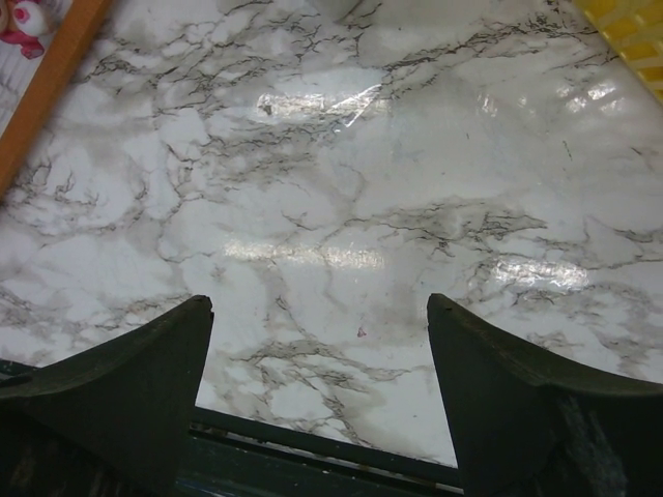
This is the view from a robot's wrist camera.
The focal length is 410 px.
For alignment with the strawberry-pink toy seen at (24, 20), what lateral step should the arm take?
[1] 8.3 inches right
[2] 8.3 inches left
[2] 8.3 inches left
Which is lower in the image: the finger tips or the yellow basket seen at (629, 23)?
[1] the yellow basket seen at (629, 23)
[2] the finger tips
[2] the finger tips
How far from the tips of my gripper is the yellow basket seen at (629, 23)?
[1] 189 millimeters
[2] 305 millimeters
[1] 189 millimeters
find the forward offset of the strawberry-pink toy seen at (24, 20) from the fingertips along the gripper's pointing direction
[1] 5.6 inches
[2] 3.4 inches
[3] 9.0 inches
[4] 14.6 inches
[3] 9.0 inches
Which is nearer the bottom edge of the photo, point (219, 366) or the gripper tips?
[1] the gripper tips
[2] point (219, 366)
[2] point (219, 366)
